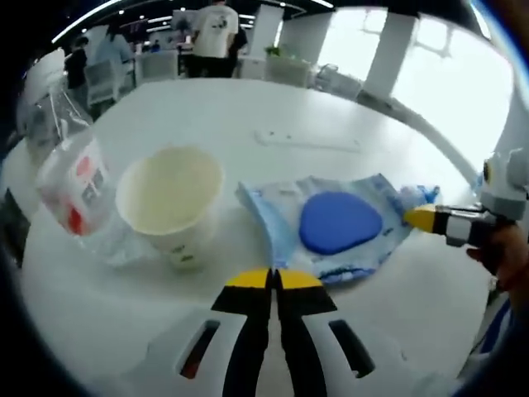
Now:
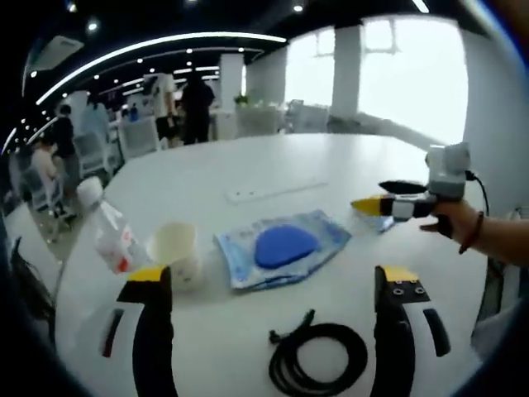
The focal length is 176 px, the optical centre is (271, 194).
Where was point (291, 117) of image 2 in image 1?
[321, 80]
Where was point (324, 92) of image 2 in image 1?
[361, 66]
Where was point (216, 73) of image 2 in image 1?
[250, 22]
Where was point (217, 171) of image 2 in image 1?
[245, 106]
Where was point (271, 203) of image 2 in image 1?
[315, 157]
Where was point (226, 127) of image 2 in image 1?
[253, 73]
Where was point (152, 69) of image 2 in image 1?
[183, 8]
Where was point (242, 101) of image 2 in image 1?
[273, 52]
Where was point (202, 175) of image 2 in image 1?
[225, 106]
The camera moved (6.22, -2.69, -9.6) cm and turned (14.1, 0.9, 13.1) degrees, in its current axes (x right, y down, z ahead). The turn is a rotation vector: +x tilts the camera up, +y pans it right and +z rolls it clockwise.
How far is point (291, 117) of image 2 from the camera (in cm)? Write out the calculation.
In image 1: (321, 80)
Lens distortion: too large to triangulate
Depth ~ 269.1 cm
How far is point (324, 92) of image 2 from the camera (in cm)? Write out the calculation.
In image 1: (361, 66)
Lens distortion: too large to triangulate
Depth ~ 287.7 cm
